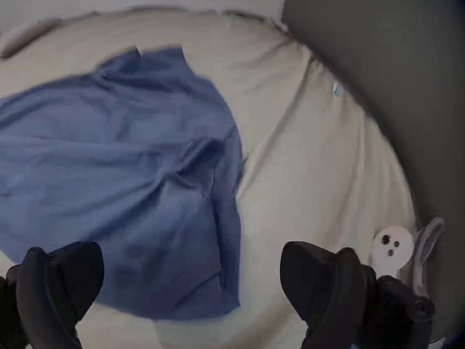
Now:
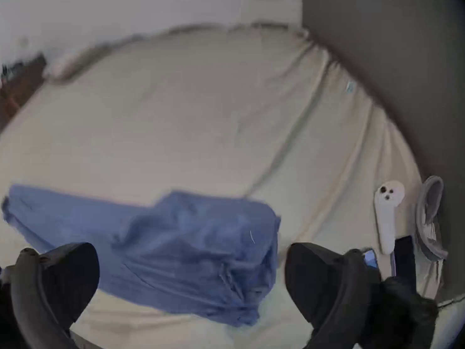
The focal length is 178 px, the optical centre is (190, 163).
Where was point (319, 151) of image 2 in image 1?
[295, 189]
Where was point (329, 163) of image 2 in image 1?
[310, 214]
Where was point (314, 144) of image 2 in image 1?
[288, 175]
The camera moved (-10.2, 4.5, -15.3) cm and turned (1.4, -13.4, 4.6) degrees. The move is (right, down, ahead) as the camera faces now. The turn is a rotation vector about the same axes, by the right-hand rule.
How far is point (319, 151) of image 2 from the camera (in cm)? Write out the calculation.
Same point in image 1: (295, 189)
Lens distortion: too large to triangulate
Estimated depth ≈ 29.1 cm
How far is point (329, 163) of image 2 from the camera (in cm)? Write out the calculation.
Same point in image 1: (310, 214)
Lens distortion: too large to triangulate
Estimated depth ≈ 27.2 cm
